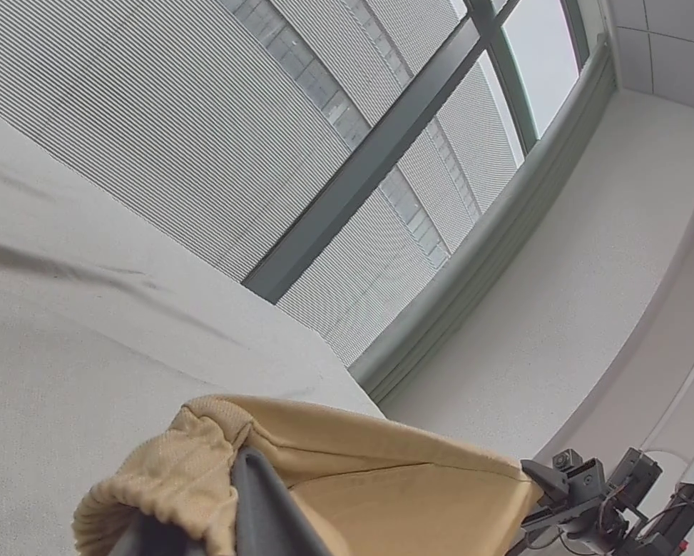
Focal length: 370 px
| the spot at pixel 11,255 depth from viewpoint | 29 cm |
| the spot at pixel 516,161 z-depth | 212 cm |
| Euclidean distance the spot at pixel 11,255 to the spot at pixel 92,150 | 80 cm |
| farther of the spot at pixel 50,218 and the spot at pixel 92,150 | The spot at pixel 92,150 |
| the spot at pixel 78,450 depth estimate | 21 cm |
